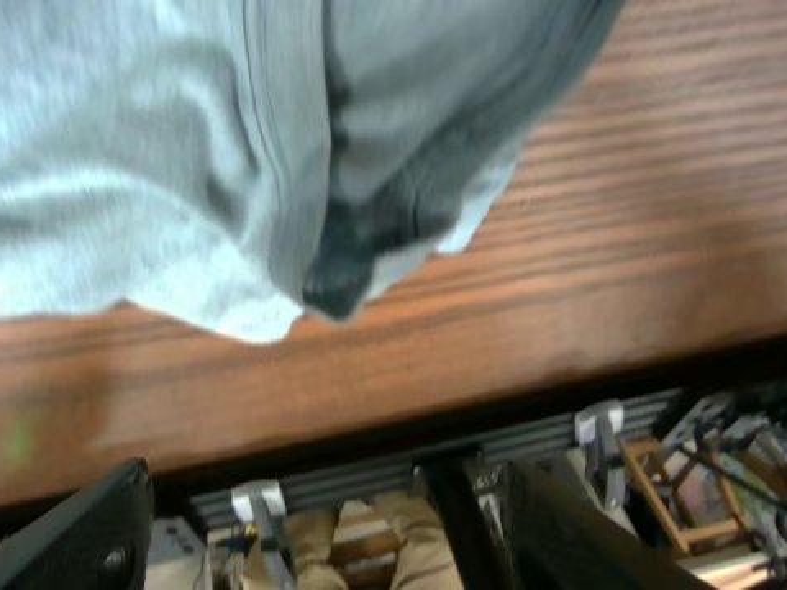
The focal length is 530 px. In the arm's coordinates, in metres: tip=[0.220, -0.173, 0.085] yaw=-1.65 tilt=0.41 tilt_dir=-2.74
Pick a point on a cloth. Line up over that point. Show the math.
Cloth: pixel (212, 161)
Where the gripper would land: (267, 179)
Gap right in the picture ≈ -0.015 m
Gap up in the picture ≈ 0.008 m
Picture right, in the arm's axes = (cos(yaw), sin(yaw)) = (cos(-1.65), sin(-1.65)) = (-0.079, -0.997)
Picture up, in the arm's axes = (-sin(yaw), cos(yaw)) = (0.997, -0.079)
Move = gap right · picture right + gap up · picture up = -0.015 · (-0.079, -0.997) + 0.008 · (0.997, -0.079) = (0.009, 0.014) m
Goal = tip + move = (0.220, -0.173) + (0.009, 0.014) = (0.229, -0.159) m
Distance to move = √(0.009² + 0.014²) = 0.017 m
Lined up already (within 0.02 m)? 0.017 < 0.02, so yes
